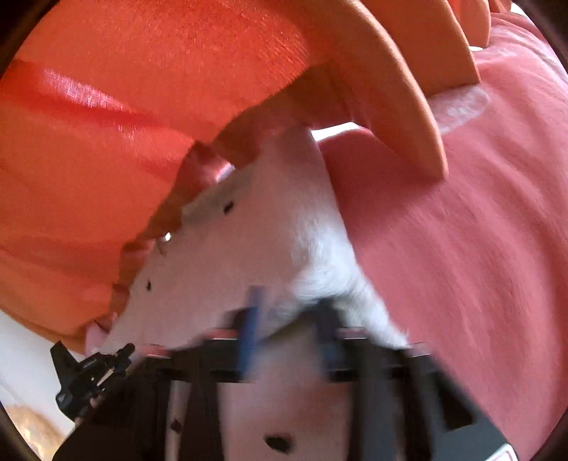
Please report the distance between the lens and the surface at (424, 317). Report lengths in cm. I'd say 8.3 centimetres.
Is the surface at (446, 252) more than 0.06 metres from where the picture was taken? Yes.
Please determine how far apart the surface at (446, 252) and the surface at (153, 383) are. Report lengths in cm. Close to 13.7 centimetres.
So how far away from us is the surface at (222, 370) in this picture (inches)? 2.4 inches, roughly.
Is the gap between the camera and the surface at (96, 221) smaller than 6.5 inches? No.
